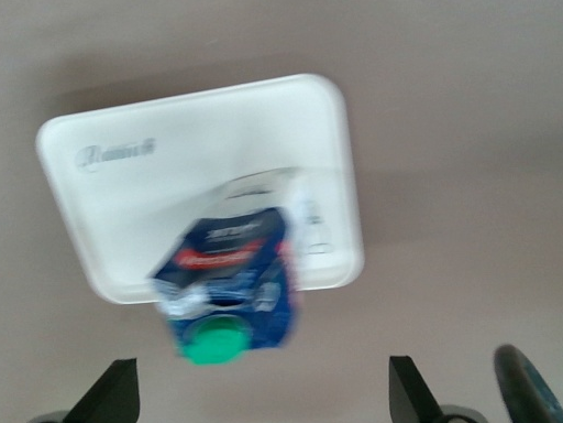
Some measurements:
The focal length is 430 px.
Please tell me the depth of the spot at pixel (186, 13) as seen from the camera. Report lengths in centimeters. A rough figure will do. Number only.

38

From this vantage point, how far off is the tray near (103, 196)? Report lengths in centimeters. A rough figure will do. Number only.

45

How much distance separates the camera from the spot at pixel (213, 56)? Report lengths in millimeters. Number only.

386

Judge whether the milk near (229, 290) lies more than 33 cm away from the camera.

Nope.

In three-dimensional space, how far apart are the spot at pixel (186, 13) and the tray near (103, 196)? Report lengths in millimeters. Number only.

205

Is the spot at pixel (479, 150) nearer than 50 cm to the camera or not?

Yep.

